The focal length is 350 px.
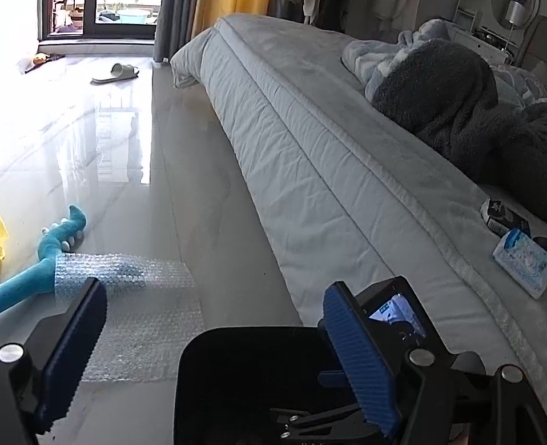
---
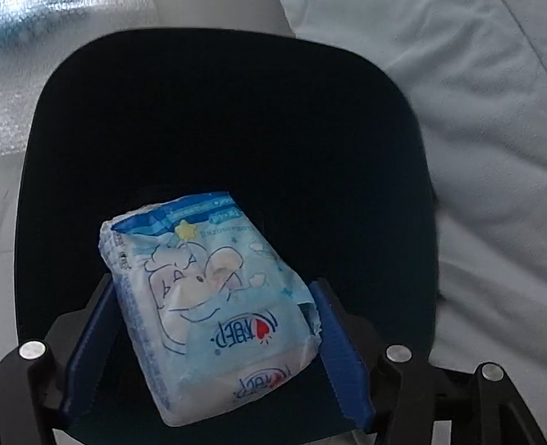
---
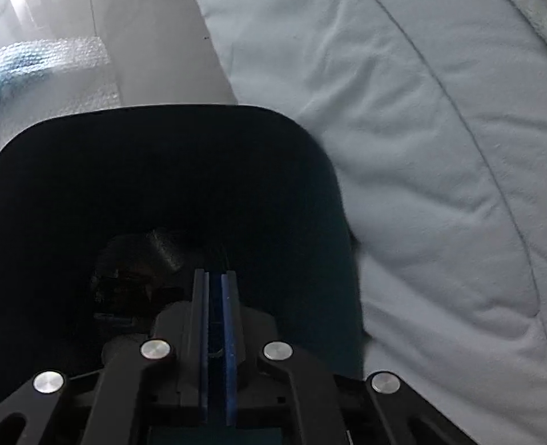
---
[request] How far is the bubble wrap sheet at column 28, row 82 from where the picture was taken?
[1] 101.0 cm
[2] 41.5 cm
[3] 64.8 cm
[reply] 2
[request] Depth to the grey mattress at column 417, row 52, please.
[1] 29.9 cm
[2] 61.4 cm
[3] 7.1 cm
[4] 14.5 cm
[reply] 4
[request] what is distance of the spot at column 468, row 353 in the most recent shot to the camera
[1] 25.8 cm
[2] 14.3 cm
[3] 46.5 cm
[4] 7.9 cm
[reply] 2
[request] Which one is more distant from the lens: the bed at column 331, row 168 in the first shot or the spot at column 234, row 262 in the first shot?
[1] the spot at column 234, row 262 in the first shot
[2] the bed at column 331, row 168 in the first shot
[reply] 1
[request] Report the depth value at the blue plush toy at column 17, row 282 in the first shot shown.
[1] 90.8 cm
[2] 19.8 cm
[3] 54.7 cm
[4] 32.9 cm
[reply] 3
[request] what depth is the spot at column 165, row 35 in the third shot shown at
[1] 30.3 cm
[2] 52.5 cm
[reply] 2
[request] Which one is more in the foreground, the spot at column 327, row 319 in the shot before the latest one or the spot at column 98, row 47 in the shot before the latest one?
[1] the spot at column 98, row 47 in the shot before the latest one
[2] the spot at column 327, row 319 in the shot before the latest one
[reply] 2
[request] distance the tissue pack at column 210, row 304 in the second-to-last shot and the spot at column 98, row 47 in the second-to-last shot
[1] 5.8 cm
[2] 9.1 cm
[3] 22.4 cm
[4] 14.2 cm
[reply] 4
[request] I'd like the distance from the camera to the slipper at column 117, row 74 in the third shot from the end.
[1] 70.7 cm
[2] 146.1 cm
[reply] 2
